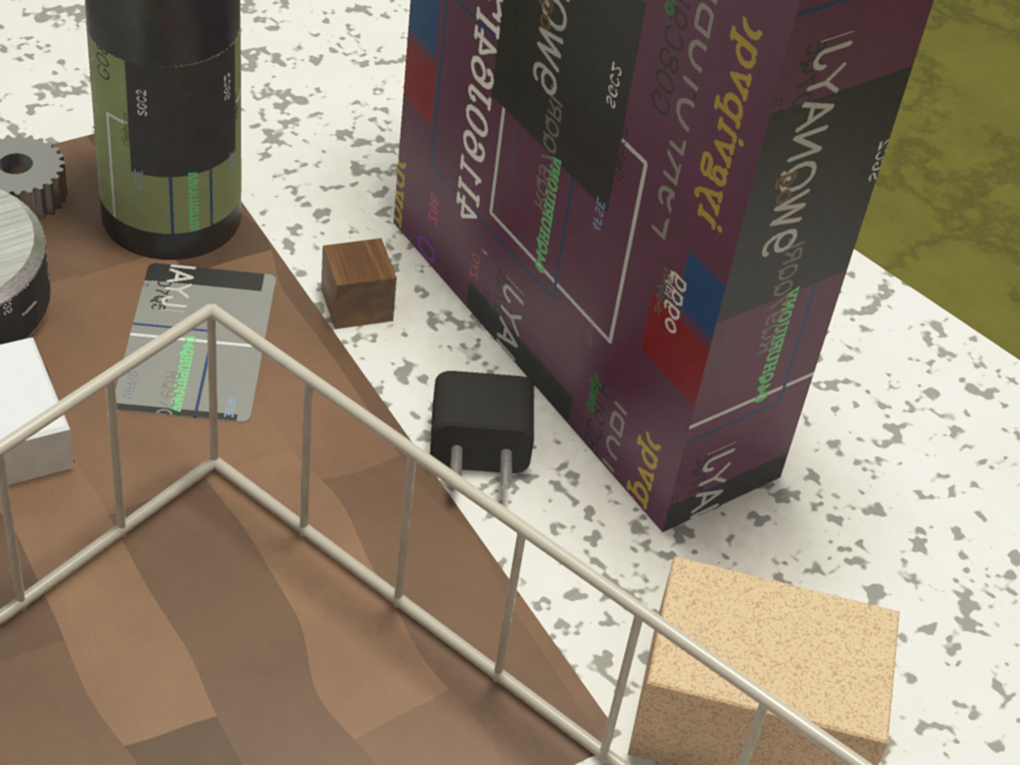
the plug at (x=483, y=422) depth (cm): 67.4
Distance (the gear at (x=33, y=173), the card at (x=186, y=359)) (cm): 11.7
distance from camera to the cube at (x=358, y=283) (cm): 72.4
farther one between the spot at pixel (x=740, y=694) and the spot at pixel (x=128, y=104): spot at pixel (x=128, y=104)
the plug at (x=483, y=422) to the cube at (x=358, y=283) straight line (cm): 9.1
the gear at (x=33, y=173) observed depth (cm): 76.1
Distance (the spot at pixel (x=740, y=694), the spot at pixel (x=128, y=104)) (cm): 33.2
